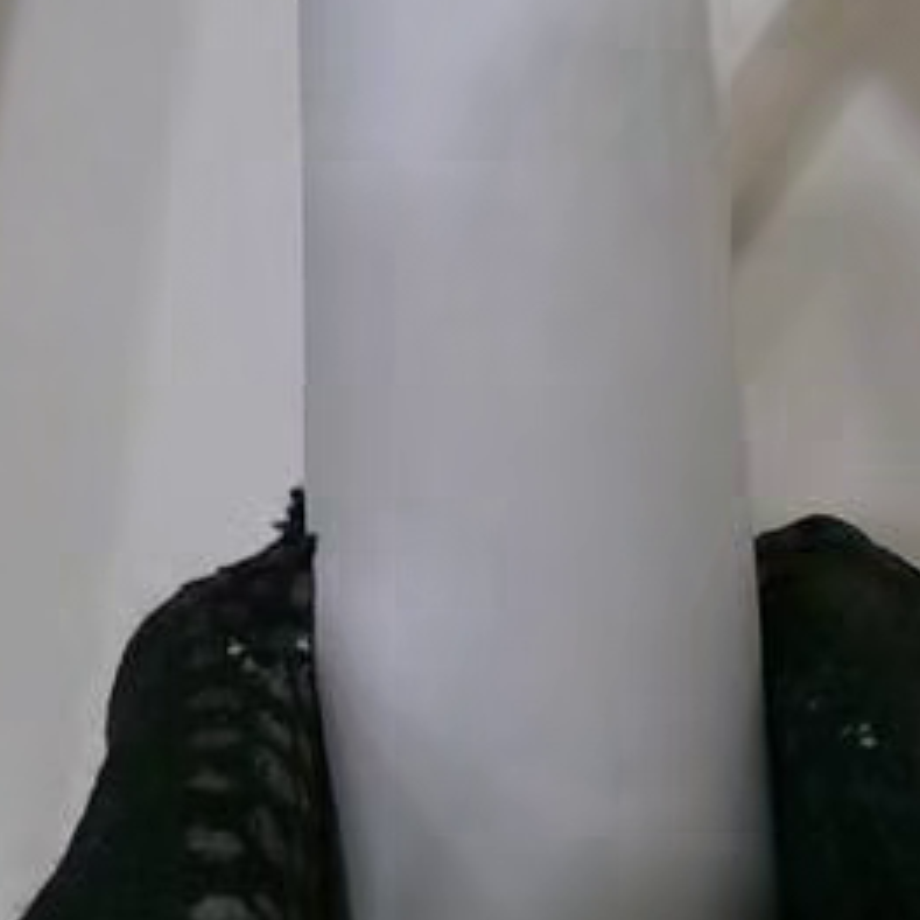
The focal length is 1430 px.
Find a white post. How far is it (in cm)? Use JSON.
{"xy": [540, 631], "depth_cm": 7.3}
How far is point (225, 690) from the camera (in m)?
0.072
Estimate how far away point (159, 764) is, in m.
0.067
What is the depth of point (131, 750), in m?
0.069
